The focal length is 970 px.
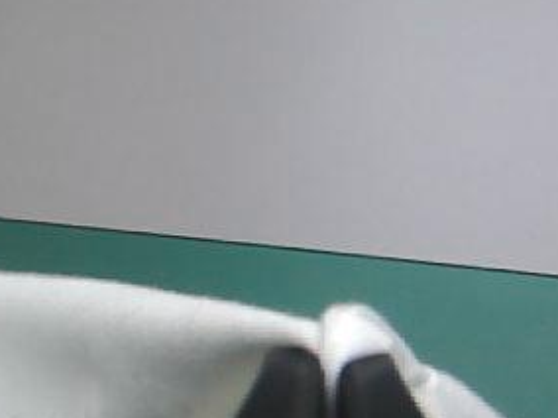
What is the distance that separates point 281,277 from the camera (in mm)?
556

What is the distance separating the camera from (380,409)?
0.10 metres

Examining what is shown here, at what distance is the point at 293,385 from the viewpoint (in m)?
0.11

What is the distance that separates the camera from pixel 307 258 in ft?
1.84

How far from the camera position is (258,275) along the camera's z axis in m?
0.56

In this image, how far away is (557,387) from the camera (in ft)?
1.65

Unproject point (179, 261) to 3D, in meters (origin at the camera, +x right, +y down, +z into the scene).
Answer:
(-0.057, 0.031, 0.568)

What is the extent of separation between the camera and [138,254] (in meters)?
0.57

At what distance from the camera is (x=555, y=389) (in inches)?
19.84

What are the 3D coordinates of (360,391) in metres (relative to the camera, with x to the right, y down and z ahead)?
(0.009, 0.019, 0.104)

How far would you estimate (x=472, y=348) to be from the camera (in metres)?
0.52
